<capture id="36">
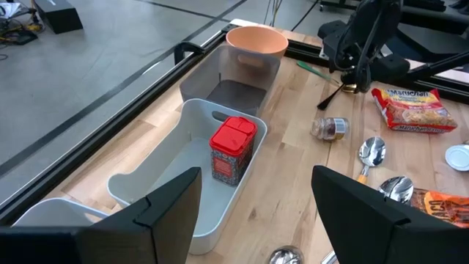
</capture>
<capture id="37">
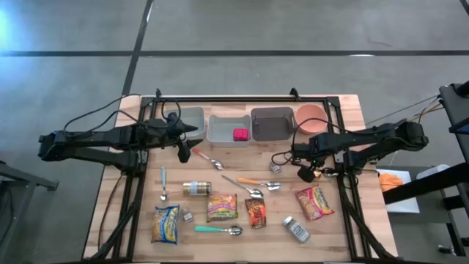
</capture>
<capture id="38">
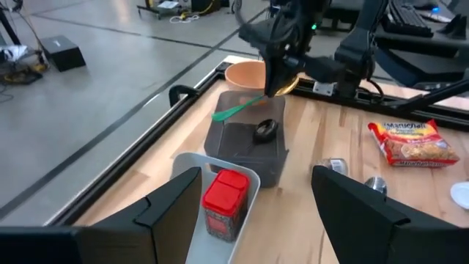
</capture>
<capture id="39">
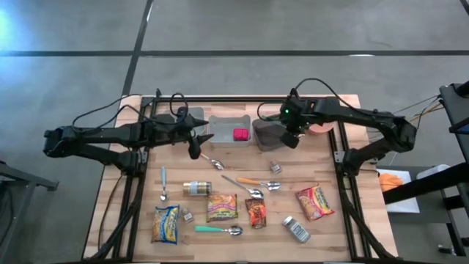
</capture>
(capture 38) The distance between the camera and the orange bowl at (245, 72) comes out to 26 in.
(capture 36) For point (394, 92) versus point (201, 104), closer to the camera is point (201, 104).
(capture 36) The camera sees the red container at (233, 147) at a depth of 12 in.
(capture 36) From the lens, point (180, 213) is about 3 in away.
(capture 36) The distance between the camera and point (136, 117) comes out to 18 in.
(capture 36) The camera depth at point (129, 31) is 109 in.
